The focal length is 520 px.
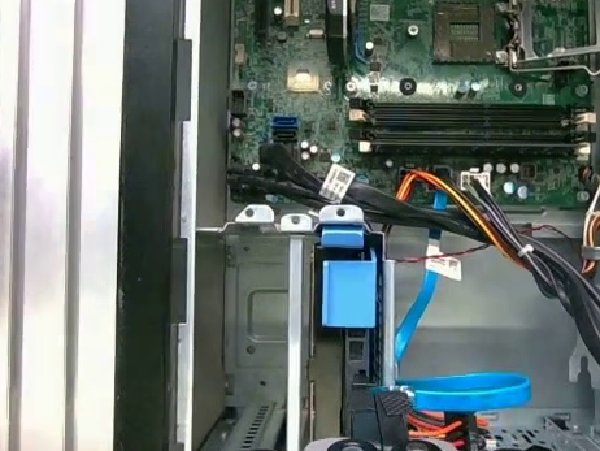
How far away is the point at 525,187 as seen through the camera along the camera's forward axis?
326 mm

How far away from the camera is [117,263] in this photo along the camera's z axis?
195 millimetres

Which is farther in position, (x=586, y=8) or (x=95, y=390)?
(x=95, y=390)

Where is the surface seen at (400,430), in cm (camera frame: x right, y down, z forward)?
(2.7, 5.5, 13.6)

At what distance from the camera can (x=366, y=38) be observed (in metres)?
0.34

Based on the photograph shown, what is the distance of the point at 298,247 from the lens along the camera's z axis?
0.21m

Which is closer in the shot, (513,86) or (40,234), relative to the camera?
(513,86)

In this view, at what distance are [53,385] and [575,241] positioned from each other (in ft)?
1.24

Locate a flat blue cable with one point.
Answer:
(462, 390)

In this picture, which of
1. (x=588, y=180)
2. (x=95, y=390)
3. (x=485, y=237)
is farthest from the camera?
(x=95, y=390)

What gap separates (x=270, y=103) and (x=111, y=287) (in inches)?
6.78

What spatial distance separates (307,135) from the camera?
34.6 centimetres

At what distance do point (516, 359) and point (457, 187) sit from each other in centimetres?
13.0

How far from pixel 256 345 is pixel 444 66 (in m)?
0.23

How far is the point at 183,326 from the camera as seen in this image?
19.9 cm

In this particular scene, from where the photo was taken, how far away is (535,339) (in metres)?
0.35

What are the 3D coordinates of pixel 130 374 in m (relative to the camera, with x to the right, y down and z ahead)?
(-0.061, 0.054, 0.193)

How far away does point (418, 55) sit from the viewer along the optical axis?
0.34 meters
